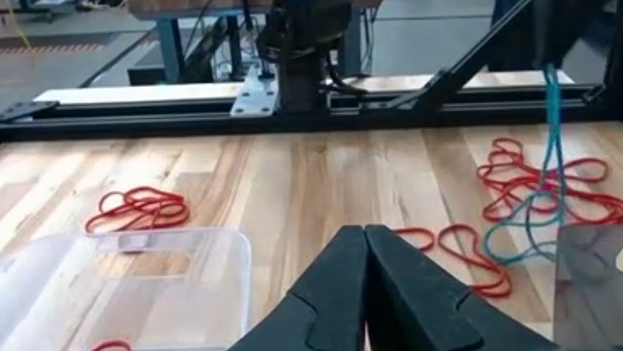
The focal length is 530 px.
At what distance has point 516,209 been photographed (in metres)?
0.44

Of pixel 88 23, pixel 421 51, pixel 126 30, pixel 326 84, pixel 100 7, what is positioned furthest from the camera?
pixel 100 7

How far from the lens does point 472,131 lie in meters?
0.58

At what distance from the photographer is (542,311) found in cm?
33.9

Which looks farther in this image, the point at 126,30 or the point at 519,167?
the point at 126,30

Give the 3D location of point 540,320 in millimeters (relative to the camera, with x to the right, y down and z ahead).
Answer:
(145, 92, 332)

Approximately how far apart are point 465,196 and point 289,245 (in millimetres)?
164

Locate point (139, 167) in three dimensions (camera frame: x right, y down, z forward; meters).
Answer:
(-0.181, -0.009, 0.558)

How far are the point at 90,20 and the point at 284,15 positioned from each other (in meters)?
4.80

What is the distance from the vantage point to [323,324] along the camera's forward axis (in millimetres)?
65

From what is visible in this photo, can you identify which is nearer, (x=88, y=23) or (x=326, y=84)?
(x=326, y=84)

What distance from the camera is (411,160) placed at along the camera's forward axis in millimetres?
531

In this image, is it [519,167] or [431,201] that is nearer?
[431,201]

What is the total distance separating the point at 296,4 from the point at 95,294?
33.0cm

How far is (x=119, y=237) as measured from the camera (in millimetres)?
445

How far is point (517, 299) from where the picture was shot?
0.35 metres

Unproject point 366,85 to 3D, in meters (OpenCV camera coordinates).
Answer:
(0.071, -0.117, 0.684)

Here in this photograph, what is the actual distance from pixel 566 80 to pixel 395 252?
651 mm

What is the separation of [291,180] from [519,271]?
228 millimetres

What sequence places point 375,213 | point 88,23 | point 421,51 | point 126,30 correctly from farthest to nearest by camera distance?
point 88,23
point 126,30
point 421,51
point 375,213

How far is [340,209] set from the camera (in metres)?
0.46

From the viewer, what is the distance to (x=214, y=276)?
0.39m

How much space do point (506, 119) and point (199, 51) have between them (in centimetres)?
161.8
